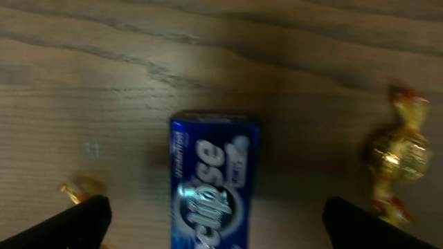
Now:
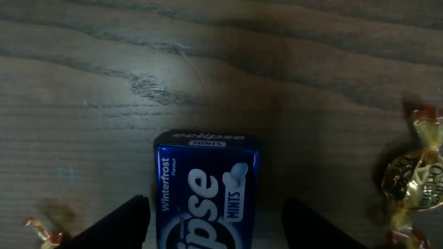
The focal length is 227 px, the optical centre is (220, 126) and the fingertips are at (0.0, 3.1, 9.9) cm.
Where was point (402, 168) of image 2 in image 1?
[385, 144]
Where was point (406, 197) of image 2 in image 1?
[389, 170]
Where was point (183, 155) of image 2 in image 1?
[194, 130]
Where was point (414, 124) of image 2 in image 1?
[397, 106]
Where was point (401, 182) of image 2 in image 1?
[384, 157]
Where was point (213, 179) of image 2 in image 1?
[219, 149]
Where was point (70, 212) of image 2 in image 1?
[96, 181]
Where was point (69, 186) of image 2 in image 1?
[95, 159]
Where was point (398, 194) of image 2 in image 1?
[381, 167]
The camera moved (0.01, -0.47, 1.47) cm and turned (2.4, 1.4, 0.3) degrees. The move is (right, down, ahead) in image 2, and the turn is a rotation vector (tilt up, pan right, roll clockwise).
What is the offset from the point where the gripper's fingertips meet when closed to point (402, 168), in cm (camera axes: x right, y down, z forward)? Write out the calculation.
In image 1: (385, 144)
Lens distortion: small
Corrected for the turn = (385, 144) rotated by (-2.4, -1.4, -0.3) degrees = (377, 152)
Parallax in x = 377 - 402 = -25 px
Pixels from centre = 377 - 220 = 157 px
Depth = (focal length * move right - pixels from centre * move ahead) / parallax = (227 * 0.01 - 157 * 1.47) / (-25) = (2.27 - 230.79) / (-25) = -228.52 / (-25) = 9.1 cm
Right of the camera = (x - centre x) * depth / focal length = (402 - 220) * 9.1 / 227 = 7.3 cm
Down from the camera = (y - centre y) * depth / focal length = (168 - 126) * 9.1 / 227 = 1.7 cm
From the fingertips = (right, down, depth) - fingertips = (7.3, 1.7, 9.1) - (0.0, 3.1, 9.9) = (7.3, -1.4, -0.8) cm
Would the fingertips close on that exact spot? no
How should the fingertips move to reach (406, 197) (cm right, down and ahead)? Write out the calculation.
In image 1: (389, 170)
Lens distortion: small
Corrected for the turn = (389, 170) rotated by (-2.4, -1.4, -0.3) degrees = (382, 178)
Parallax in x = 382 - 406 = -24 px
Pixels from centre = 382 - 220 = 162 px
Depth = (focal length * move right - pixels from centre * move ahead) / parallax = (227 * 0.01 - 162 * 1.47) / (-24) = (2.27 - 238.14) / (-24) = -235.87 / (-24) = 9.8 cm
Right of the camera = (x - centre x) * depth / focal length = (406 - 220) * 9.8 / 227 = 8.0 cm
Down from the camera = (y - centre y) * depth / focal length = (197 - 126) * 9.8 / 227 = 3.1 cm
From the fingertips = (right, down, depth) - fingertips = (8.0, 3.1, 9.8) - (0.0, 3.1, 9.9) = (8.0, 0.0, -0.1) cm
Would the fingertips close on that exact spot? no
